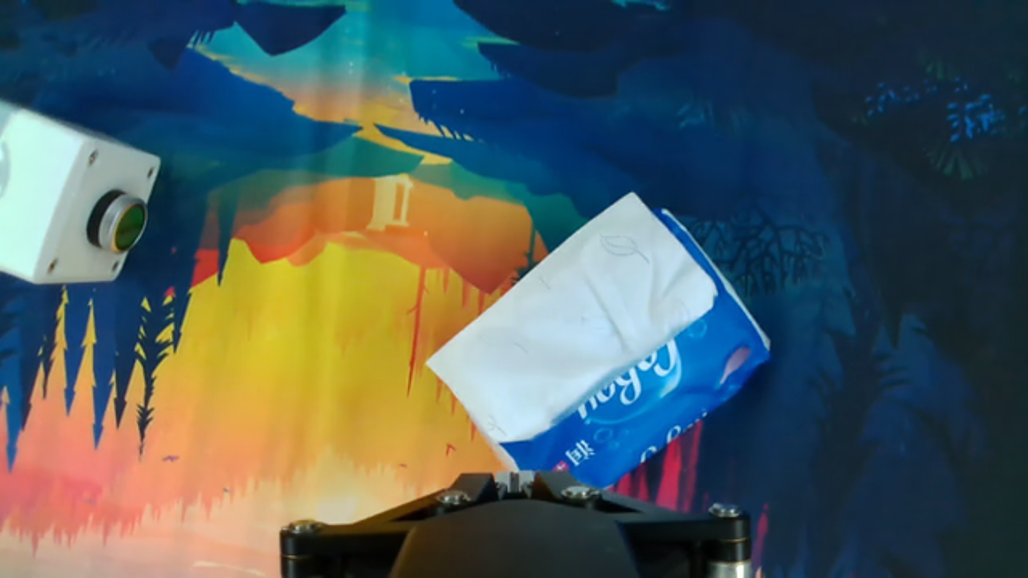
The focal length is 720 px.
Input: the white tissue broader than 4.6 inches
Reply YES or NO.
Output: NO
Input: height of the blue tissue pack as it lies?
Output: ~2.0 inches
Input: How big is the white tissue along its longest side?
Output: ~5.1 inches
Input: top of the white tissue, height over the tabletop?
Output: ~2.2 inches
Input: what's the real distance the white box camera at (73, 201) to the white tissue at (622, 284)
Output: ~10.0 inches
